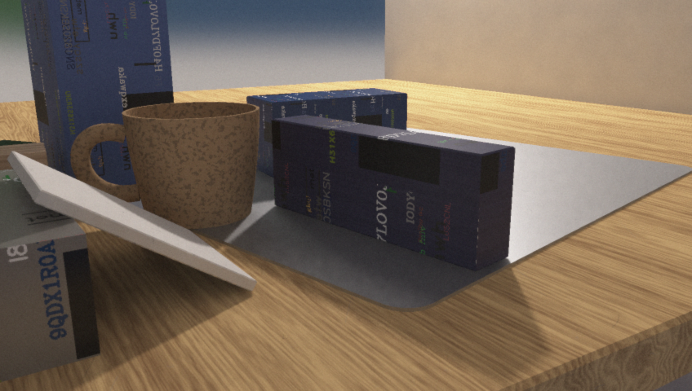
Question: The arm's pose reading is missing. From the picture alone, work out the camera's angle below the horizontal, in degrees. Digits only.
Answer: 15

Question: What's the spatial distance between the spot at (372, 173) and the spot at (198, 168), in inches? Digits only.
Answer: 4

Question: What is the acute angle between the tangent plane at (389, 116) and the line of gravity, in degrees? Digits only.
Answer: 0

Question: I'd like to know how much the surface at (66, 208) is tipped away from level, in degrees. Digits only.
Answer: 90

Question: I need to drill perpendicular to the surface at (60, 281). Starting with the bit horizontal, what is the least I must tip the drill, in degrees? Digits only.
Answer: 0

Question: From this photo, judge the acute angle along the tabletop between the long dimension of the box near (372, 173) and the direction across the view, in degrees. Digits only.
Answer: 47

